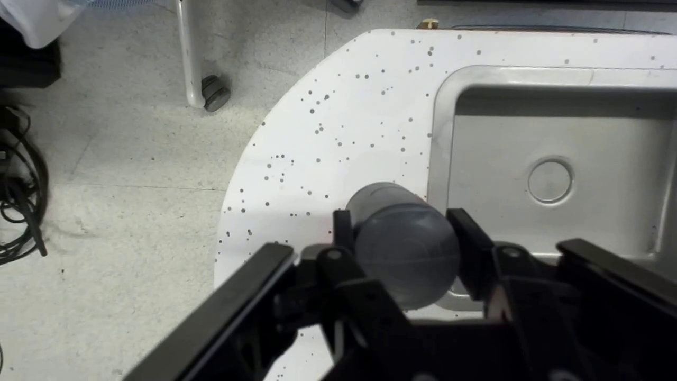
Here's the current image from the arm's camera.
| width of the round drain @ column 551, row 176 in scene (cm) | 4 |
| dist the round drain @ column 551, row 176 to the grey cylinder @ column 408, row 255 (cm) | 26 |
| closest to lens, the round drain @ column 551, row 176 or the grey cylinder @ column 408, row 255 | grey cylinder |
